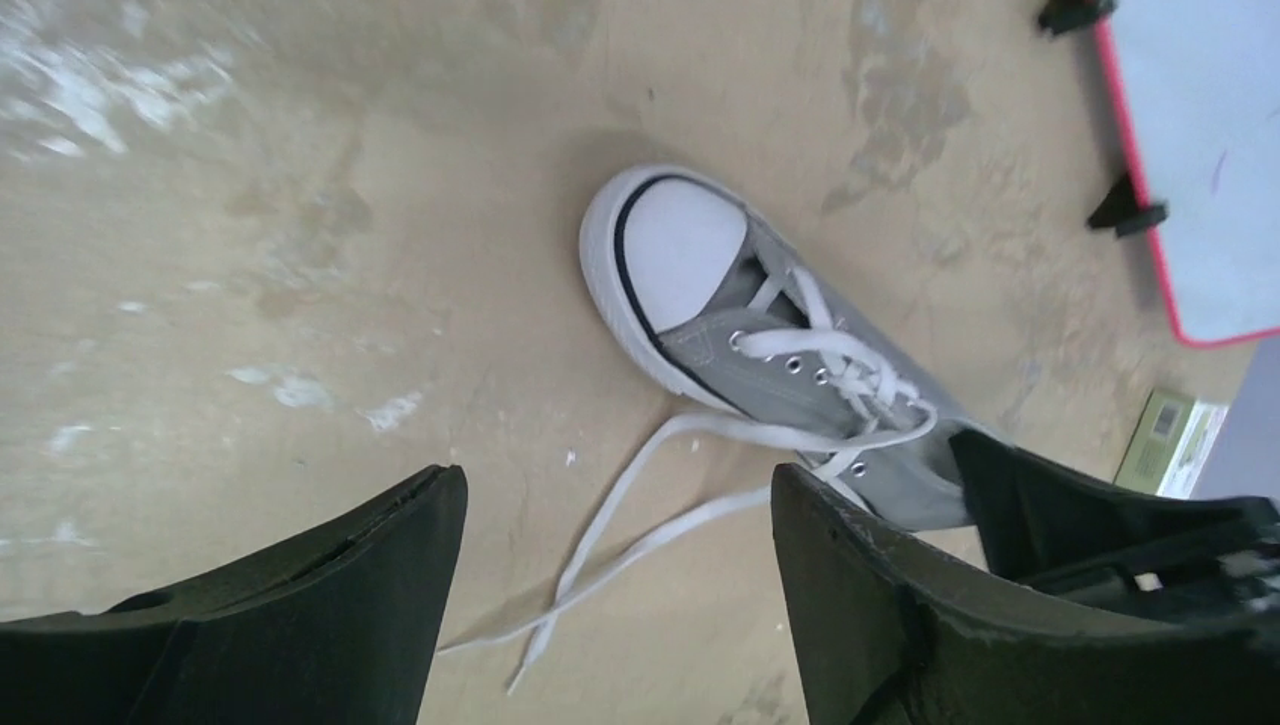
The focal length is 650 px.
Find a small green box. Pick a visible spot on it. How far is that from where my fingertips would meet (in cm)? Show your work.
Where the fingertips would meet: pixel (615, 479), depth ≈ 14.8 cm
Small green box: pixel (1179, 423), depth ≈ 53.9 cm
Forward = object depth − fingertip depth = 53.9 − 14.8 = 39.1 cm
Right of the fingertips ≈ 45.3 cm
Down from the fingertips ≈ 2.1 cm
Straight-line distance = √(forward² + right² + down²) = √(39.1² + 45.3² + 2.1²) = 59.9 cm
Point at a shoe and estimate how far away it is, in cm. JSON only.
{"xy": [740, 331], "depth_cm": 27.8}
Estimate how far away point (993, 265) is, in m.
0.416
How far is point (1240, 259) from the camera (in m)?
0.433
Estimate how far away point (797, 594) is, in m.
0.123
